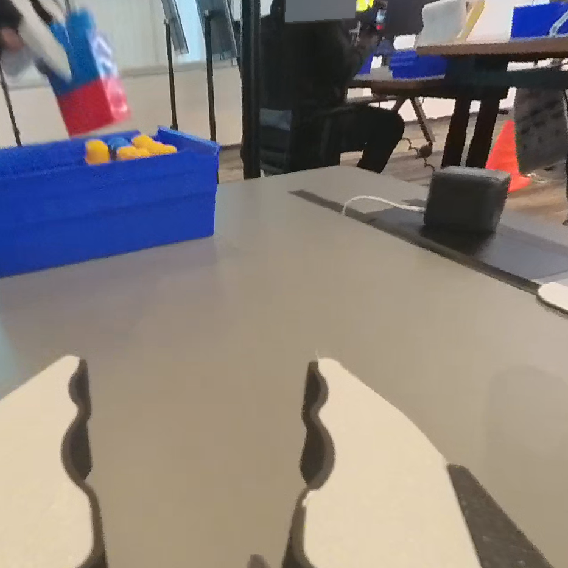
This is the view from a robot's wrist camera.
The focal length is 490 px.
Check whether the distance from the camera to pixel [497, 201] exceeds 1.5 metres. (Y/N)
N

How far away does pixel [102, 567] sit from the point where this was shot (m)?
around 0.063 metres

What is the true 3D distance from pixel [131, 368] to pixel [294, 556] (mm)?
around 311 millimetres

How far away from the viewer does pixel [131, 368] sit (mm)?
around 354 millimetres

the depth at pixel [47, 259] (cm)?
around 53.7 centimetres

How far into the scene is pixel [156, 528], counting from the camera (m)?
around 0.218 metres

